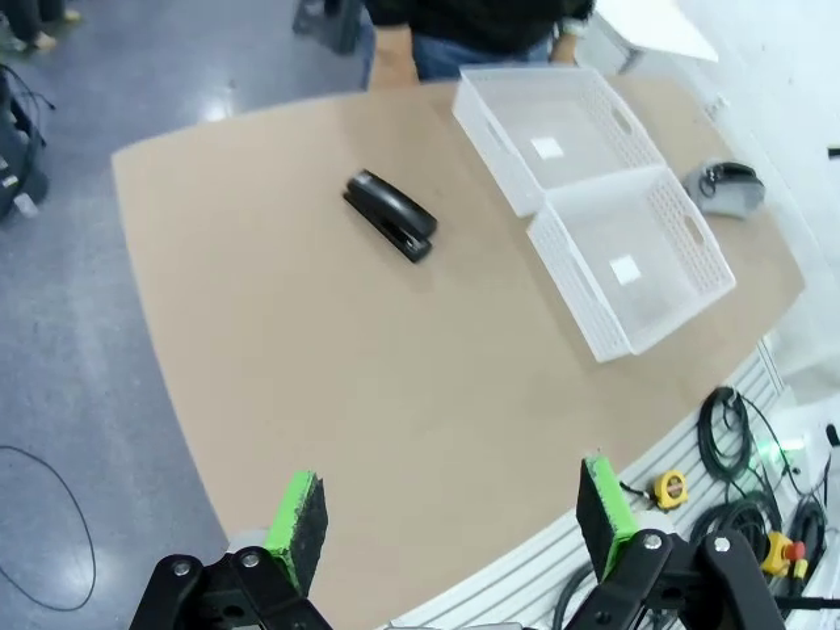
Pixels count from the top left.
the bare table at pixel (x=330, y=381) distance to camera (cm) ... 47
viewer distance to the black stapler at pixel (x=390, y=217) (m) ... 0.50
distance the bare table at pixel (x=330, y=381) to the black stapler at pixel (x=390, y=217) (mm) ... 189
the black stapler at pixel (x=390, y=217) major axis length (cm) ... 12
